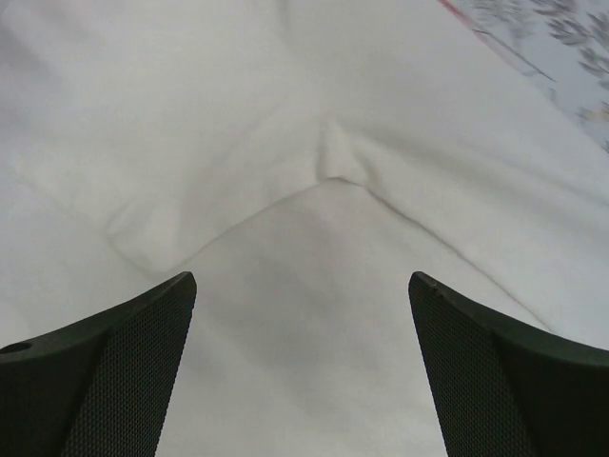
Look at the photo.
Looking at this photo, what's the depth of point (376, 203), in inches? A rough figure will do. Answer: 10 inches
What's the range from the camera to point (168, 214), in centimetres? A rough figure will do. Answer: 25 centimetres
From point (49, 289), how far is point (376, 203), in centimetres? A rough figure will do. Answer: 23 centimetres
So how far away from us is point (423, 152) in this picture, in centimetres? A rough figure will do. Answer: 24 centimetres
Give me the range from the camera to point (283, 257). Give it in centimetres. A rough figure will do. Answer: 25 centimetres
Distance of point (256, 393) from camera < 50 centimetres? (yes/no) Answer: yes
